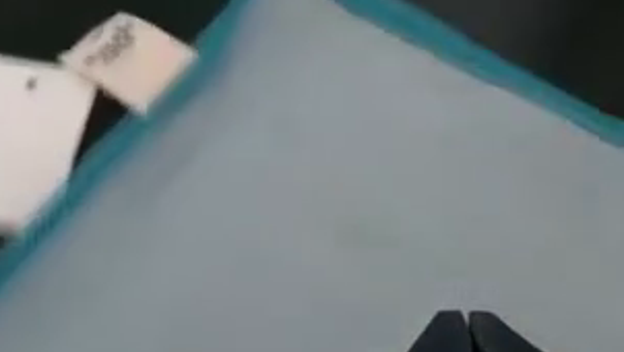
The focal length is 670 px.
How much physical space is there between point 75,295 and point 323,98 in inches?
3.57

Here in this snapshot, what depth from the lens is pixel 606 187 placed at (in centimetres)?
20.0

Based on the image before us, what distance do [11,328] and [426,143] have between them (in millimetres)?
123

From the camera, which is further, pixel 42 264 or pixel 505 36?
pixel 505 36

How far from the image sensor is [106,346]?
0.17 meters

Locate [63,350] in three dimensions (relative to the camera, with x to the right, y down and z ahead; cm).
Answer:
(-6.0, 4.3, 16.9)

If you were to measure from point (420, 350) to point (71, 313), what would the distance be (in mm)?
115

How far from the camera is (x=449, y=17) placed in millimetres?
232

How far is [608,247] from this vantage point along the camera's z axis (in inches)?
7.46

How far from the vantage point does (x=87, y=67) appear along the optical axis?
0.21 meters

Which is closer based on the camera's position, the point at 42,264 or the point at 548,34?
the point at 42,264

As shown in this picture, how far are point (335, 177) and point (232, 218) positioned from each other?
32 millimetres

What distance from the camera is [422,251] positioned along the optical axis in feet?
0.61

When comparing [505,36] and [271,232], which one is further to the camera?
[505,36]

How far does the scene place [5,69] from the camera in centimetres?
20.4

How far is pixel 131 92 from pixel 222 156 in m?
0.03

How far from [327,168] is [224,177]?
3.0cm

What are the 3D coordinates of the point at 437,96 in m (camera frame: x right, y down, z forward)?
(0.041, -0.026, 0.215)

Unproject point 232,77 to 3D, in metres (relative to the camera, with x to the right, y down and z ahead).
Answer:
(-0.023, -0.030, 0.214)

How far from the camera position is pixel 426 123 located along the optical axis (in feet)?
0.69

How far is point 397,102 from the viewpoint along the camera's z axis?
0.21 metres
